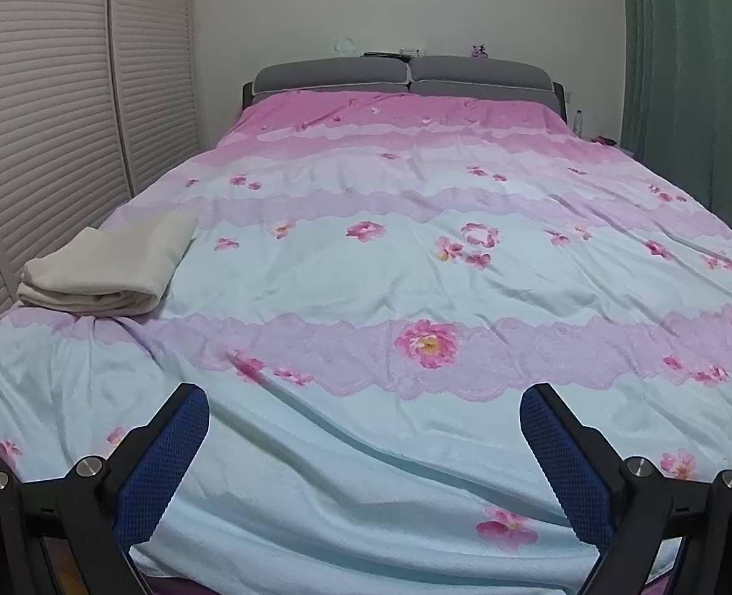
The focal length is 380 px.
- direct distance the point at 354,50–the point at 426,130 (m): 1.216
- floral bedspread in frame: yep
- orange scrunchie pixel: orange scrunchie not visible
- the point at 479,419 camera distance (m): 0.332
